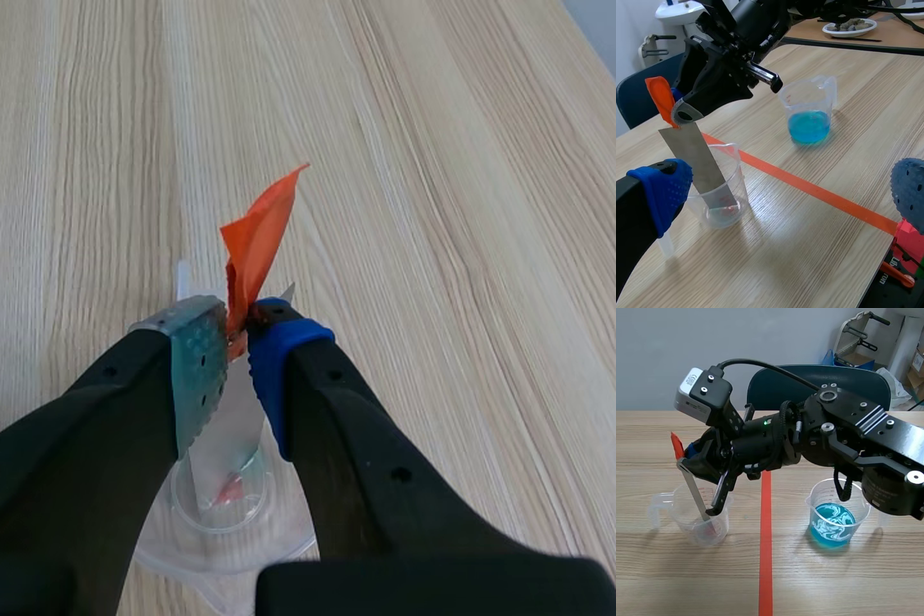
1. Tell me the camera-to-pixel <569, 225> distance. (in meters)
0.368 meters
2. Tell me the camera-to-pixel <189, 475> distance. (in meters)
0.246 meters
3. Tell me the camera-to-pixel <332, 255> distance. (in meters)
0.325 meters
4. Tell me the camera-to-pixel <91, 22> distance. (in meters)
0.395 meters
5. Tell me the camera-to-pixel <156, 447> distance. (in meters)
0.093 meters
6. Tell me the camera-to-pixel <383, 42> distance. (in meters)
0.436 meters
